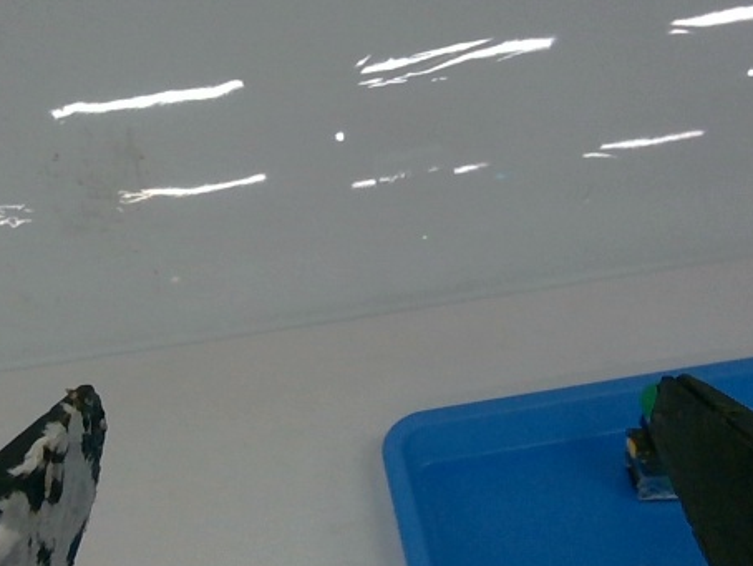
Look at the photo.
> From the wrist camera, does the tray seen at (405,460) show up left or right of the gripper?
right
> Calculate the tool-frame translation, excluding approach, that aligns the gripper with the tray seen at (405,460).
right by 4.8 centimeters; down by 27.9 centimeters
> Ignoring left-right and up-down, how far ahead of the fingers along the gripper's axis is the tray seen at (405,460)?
about 24.0 centimeters
